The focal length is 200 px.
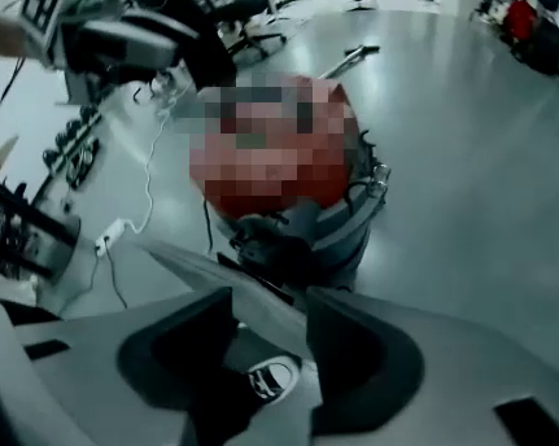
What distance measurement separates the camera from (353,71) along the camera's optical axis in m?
0.934

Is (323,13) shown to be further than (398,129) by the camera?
Yes

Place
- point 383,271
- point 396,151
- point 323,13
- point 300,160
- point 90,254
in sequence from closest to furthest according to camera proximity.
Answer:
point 300,160, point 383,271, point 396,151, point 90,254, point 323,13

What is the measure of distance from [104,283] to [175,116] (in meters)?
1.281

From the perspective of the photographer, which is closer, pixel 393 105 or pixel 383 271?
pixel 383 271

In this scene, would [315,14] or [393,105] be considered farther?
[315,14]

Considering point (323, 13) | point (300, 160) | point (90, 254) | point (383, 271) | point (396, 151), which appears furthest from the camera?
point (323, 13)

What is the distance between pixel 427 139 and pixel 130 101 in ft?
11.737

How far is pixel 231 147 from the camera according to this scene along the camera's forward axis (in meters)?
0.211

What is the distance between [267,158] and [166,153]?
1177mm

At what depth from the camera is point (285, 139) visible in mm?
197

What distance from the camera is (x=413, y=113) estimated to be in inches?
27.59

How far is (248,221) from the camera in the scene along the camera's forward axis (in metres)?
0.182

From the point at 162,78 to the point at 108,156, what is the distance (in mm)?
1465

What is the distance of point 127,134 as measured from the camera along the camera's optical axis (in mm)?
1492

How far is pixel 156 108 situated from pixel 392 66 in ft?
6.865

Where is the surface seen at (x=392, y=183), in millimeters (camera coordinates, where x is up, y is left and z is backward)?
(124, -384, -609)

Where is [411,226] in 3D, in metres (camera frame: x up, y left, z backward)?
(-0.020, -0.398, -0.539)

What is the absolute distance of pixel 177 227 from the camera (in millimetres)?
783

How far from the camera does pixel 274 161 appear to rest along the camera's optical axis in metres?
0.191

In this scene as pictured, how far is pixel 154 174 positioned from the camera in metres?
1.004

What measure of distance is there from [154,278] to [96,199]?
3.478 feet

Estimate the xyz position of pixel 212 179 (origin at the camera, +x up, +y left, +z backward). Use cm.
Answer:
(4.8, 7.6, -20.9)
